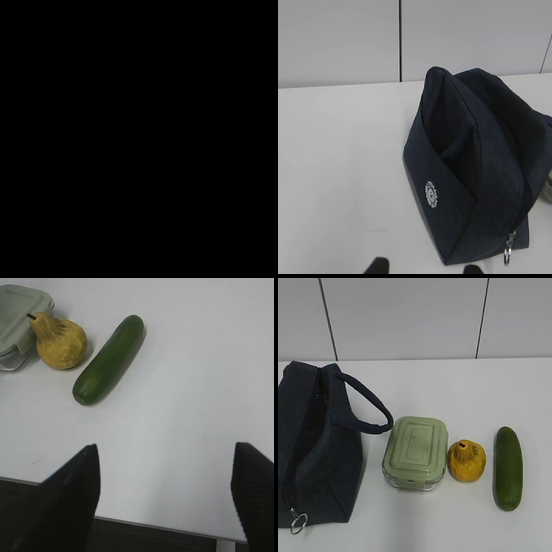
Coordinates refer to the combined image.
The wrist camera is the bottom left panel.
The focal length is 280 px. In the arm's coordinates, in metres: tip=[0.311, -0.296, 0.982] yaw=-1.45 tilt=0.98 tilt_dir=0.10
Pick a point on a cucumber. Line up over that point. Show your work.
Cucumber: pixel (109, 358)
Going straight down, the gripper lands at: (156, 534)
Offset right in the picture ≈ -0.069 m
Offset up in the picture ≈ 0.225 m
Picture right, in the arm's axes = (cos(yaw), sin(yaw)) = (cos(-1.45), sin(-1.45)) = (0.121, -0.993)
Picture up, in the arm's axes = (-sin(yaw), cos(yaw)) = (0.993, 0.121)
Move = offset right * picture right + offset up * picture up = -0.069 * (0.121, -0.993) + 0.225 * (0.993, 0.121) = (0.215, 0.096) m
Target = tip + move = (0.311, -0.296) + (0.215, 0.096) = (0.526, -0.200) m
Length of the move = sqrt(0.215^2 + 0.096^2) = 0.235 m
Lined up before the move (within 0.02 m)? 0.235 >= 0.02, so no
